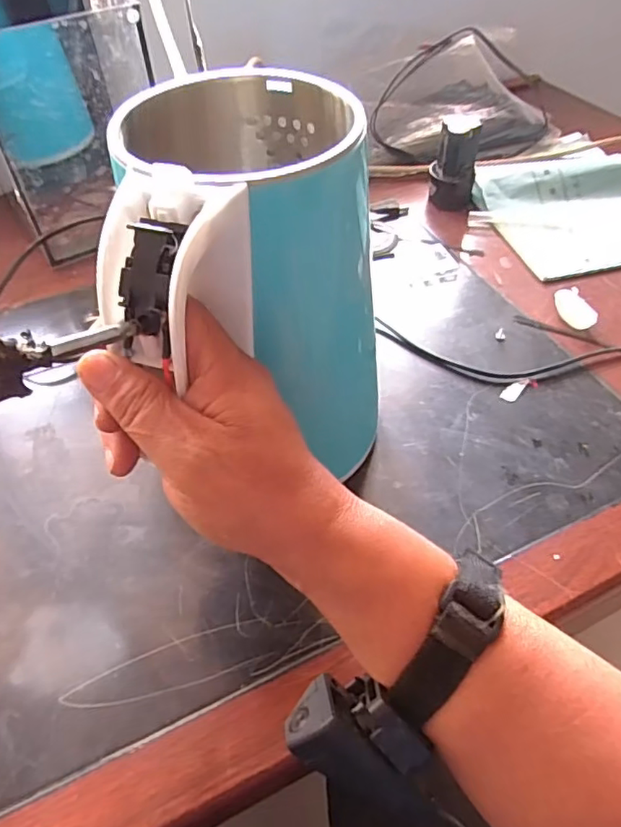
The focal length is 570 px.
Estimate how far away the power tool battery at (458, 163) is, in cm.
60.3
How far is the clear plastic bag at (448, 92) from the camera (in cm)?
70.2
